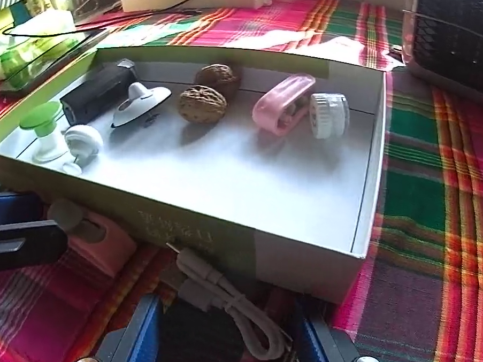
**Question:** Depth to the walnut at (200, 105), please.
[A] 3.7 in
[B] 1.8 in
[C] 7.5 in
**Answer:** [C] 7.5 in

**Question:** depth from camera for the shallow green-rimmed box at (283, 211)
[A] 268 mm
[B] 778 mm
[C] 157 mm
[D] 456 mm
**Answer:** [C] 157 mm

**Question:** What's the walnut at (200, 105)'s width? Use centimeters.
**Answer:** 3.0 cm

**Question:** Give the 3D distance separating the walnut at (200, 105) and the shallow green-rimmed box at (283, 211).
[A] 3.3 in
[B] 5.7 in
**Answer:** [A] 3.3 in

